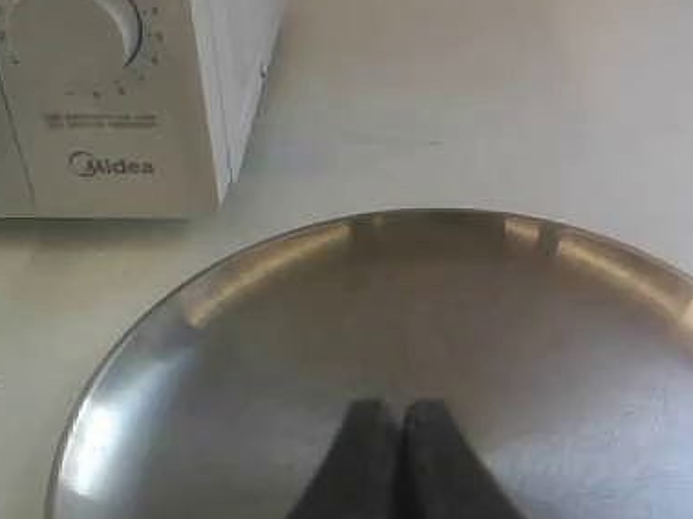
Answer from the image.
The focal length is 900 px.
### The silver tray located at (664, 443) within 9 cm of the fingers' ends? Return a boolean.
false

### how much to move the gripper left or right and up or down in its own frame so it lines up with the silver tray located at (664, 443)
right: 3.6 in and down: 3.6 in

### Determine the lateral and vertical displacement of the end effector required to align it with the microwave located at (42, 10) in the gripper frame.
left: 4.8 in and up: 1.4 in

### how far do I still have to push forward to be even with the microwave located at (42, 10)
9.2 in

